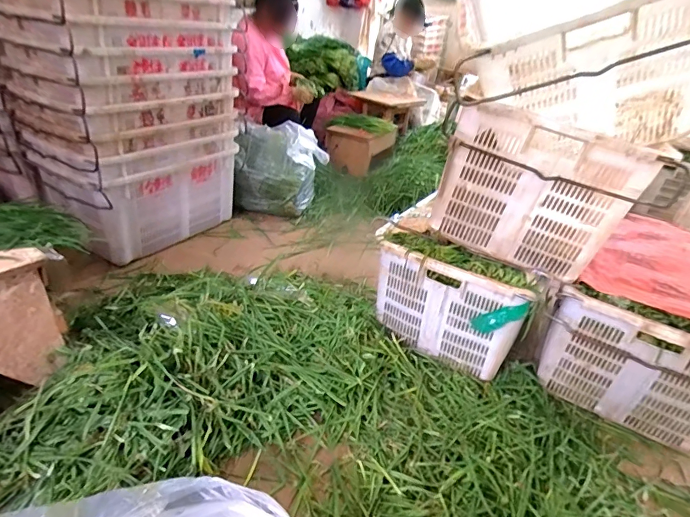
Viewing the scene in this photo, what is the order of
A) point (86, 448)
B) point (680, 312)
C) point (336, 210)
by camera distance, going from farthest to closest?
point (336, 210)
point (680, 312)
point (86, 448)

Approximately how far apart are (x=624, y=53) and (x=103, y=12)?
1.217 meters

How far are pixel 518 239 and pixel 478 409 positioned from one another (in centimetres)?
42.6

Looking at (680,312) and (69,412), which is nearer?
(69,412)

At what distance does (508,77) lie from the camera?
810mm

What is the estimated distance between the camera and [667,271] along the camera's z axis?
1.017m

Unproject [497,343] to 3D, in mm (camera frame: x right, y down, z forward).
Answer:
(393, 220, 1079)

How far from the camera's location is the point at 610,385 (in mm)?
1039

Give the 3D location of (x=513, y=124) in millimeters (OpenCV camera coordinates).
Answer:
(349, -278, 868)

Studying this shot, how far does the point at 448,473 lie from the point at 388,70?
90.20 inches

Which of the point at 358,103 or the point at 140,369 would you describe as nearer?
the point at 140,369

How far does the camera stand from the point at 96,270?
1.392 metres

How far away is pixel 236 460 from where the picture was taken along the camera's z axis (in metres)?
0.932

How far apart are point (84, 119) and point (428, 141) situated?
1.586 meters

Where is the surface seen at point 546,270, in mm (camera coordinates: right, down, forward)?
(481, 29, 999)

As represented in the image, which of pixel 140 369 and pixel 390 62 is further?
pixel 390 62

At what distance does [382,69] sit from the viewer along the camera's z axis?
258.4 cm

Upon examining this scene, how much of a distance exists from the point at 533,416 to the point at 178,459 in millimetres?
807

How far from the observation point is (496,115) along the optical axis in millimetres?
872

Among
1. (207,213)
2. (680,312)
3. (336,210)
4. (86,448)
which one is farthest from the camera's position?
(336,210)

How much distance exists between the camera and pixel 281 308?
3.914 feet

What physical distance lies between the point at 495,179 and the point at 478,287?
260 mm

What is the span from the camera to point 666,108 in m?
0.815
